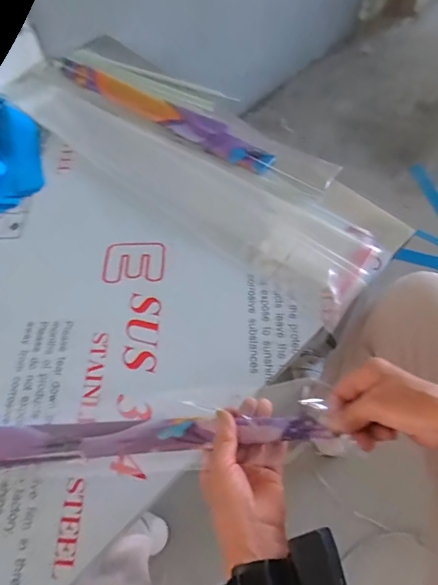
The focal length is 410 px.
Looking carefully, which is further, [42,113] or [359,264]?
[42,113]

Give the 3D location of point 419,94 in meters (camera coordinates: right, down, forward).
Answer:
(0.622, -0.616, 1.260)

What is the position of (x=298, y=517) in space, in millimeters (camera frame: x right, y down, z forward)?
(150, 424, 764)

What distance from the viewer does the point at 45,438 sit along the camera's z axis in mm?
465

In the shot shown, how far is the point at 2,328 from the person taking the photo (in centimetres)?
63.6

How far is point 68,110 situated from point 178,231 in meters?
0.378

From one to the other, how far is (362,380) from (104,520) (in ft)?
1.050

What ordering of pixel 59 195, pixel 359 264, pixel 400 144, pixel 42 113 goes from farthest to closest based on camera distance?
pixel 400 144, pixel 42 113, pixel 59 195, pixel 359 264

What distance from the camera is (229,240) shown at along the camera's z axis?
609mm

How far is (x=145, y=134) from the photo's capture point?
2.377 feet

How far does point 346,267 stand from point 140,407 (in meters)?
0.336

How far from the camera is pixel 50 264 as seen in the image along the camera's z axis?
0.668 m

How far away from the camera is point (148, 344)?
0.548m

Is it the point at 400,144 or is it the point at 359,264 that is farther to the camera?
the point at 400,144

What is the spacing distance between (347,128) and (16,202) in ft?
3.536

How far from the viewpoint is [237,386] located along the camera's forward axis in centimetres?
51.1

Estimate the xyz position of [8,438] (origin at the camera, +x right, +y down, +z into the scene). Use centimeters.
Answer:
(-24.4, 16.9, 47.1)

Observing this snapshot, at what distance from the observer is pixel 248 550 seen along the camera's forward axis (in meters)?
0.331

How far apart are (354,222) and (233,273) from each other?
0.200 m

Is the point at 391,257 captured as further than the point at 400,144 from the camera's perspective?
No

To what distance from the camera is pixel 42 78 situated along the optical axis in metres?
0.828

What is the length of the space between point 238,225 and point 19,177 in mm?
395

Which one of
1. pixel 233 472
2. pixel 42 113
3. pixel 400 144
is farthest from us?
pixel 400 144
